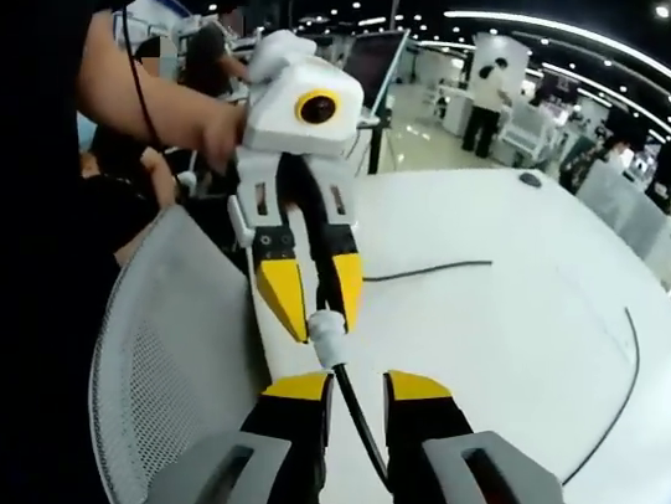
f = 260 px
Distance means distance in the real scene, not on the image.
The distance separating the spot at pixel (416, 127) and the spot at pixel (491, 124) is roughly 4.3 feet.
The spot at pixel (537, 160) is at a depth of 7.0 feet.
From where the picture was taken, the spot at pixel (416, 127) is about 12.2 feet away.
Relative to the camera, the spot at pixel (429, 57) is deeper than the spot at pixel (407, 207) by 12.3 feet.
Measured from the camera, the spot at pixel (475, 127) is 9.4 feet away.
The estimated distance from the spot at pixel (475, 127) to the spot at pixel (506, 92) is 2.3 feet.
